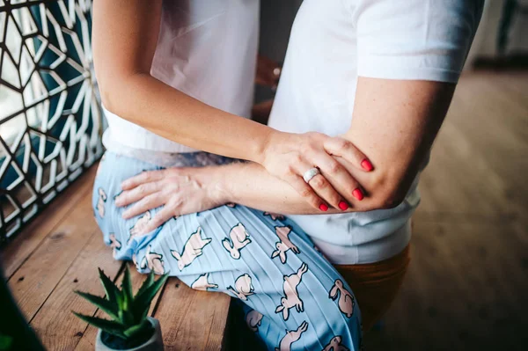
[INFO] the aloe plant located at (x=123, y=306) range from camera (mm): 790
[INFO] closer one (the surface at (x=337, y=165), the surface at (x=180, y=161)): surface at (x=337, y=165)
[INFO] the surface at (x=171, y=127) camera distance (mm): 915
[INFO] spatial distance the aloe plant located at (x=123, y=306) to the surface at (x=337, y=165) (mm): 334
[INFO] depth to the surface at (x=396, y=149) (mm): 850
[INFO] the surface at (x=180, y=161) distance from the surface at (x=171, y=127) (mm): 162
